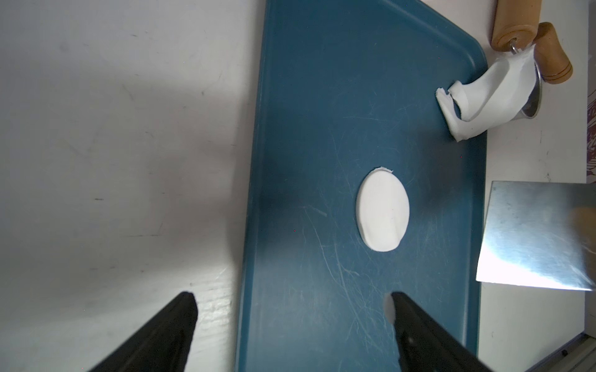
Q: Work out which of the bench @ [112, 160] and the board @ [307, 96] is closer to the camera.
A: bench
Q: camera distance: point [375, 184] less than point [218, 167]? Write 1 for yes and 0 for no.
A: 0
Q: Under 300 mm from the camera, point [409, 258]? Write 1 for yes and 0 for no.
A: 1
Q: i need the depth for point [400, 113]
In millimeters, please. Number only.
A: 193
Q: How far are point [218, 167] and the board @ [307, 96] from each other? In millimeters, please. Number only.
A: 78
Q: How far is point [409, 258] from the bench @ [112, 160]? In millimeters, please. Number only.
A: 235
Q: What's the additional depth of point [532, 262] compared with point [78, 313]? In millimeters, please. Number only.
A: 41
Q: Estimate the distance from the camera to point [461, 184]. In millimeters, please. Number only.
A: 234
